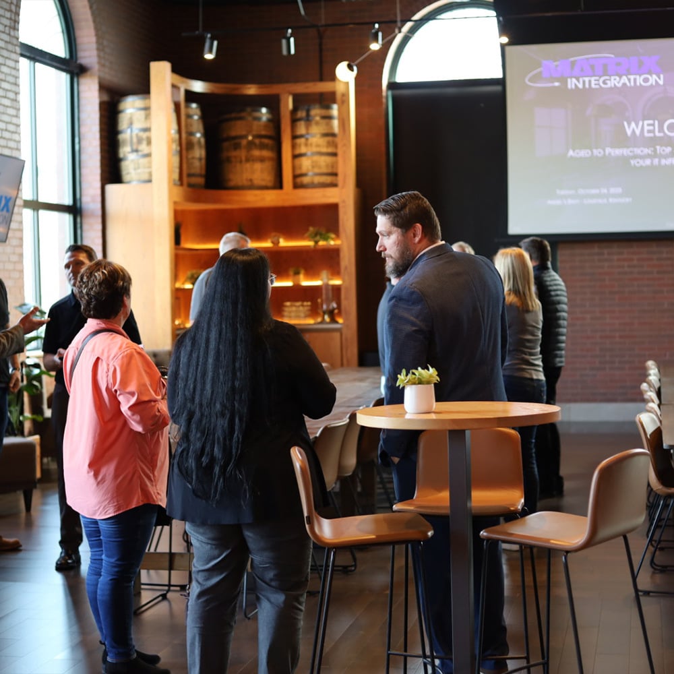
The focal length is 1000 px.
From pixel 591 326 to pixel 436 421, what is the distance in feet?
28.4

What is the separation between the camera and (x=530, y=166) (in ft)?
35.1

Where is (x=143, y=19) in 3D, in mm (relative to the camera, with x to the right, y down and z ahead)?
(-2162, -3550, 11156)

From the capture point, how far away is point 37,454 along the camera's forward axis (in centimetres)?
716

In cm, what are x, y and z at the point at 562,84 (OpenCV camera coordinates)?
(240, -268, 1059)

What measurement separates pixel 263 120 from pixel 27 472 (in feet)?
16.0

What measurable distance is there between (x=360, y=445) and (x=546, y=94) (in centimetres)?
628

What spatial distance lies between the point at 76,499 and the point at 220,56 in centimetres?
920

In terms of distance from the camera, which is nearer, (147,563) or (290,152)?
(147,563)

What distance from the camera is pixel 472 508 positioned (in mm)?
3100

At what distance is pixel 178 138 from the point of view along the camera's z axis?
9977 mm

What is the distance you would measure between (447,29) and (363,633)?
8923 mm

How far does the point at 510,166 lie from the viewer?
35.2ft

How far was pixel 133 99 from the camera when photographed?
9.93 metres

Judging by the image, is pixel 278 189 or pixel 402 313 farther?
pixel 278 189

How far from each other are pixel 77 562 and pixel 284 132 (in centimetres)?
612

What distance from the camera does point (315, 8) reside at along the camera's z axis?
11578mm

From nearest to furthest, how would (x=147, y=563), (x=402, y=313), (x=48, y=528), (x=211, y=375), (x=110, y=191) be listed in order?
(x=211, y=375)
(x=402, y=313)
(x=147, y=563)
(x=48, y=528)
(x=110, y=191)

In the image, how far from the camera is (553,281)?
6.29 metres

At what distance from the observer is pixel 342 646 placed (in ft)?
12.9

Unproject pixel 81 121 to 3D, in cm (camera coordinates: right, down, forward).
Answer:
(-255, -216, 998)

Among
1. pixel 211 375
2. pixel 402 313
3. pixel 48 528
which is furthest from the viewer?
pixel 48 528
